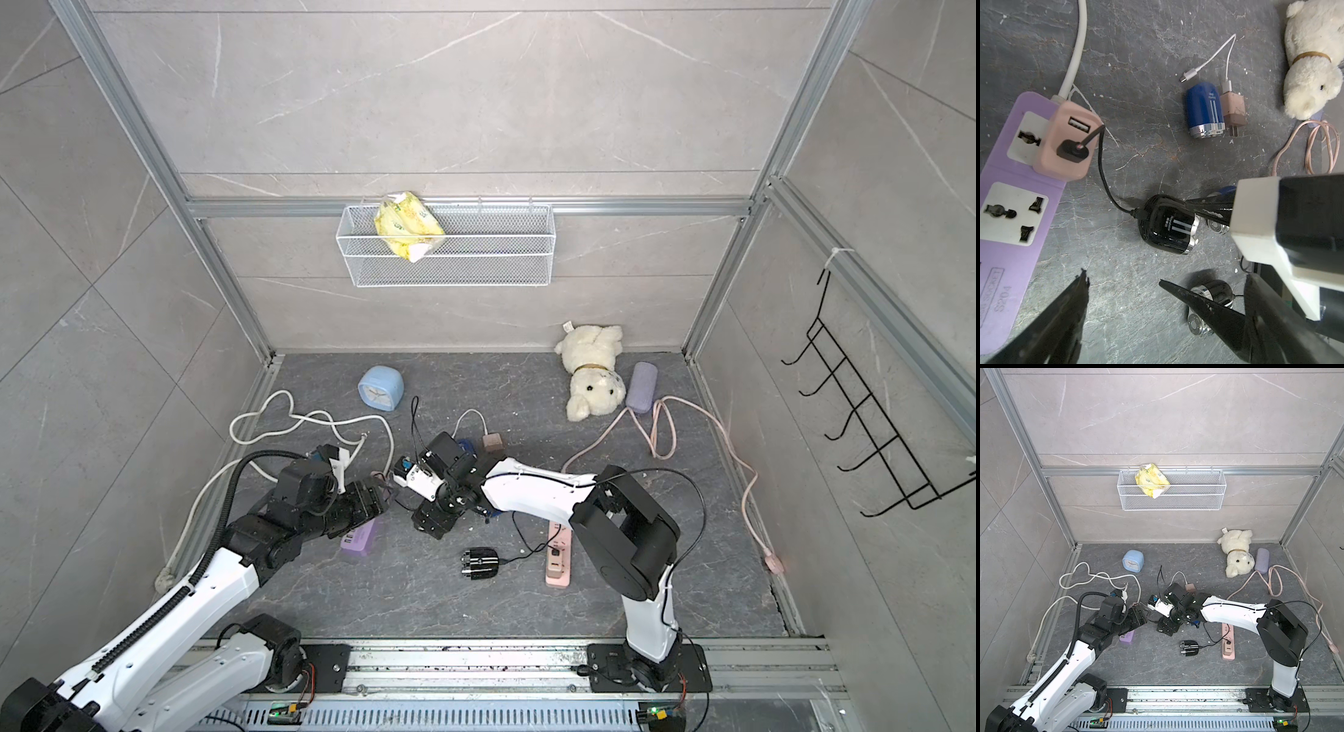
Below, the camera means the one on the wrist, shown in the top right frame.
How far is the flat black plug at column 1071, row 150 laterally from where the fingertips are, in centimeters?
5.3 cm to the left
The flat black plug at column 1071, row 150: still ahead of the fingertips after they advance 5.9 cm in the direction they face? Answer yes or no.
No
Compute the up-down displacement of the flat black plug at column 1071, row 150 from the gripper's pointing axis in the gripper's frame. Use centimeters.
4.8 cm up
